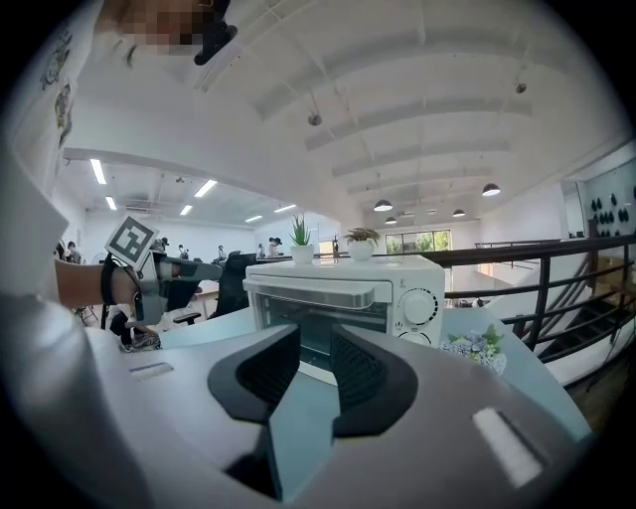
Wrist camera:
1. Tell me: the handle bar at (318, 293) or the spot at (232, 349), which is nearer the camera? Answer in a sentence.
The spot at (232, 349) is nearer.
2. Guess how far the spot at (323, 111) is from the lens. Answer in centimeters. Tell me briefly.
About 220 cm from the camera.
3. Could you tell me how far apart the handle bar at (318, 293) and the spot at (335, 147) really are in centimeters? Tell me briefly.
Just about 391 cm.
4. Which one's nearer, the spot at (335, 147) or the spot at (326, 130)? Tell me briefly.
the spot at (326, 130)
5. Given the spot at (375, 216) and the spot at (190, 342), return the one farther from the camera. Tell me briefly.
Probably the spot at (375, 216).
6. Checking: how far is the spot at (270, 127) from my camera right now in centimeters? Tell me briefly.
Roughly 230 cm from the viewpoint.
